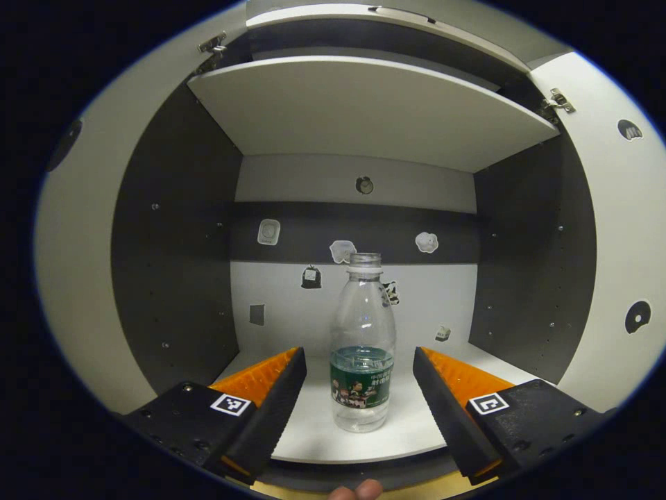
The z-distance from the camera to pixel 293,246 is 14.4 inches.
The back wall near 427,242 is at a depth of 14.9 inches.
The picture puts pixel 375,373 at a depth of 6.3 inches.
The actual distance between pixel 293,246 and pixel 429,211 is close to 10.1 inches.
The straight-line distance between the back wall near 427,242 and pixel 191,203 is 15.1 inches.
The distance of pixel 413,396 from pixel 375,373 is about 6.1 inches.
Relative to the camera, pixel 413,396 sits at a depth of 9.2 inches.
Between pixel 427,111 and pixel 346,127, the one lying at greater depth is pixel 346,127.
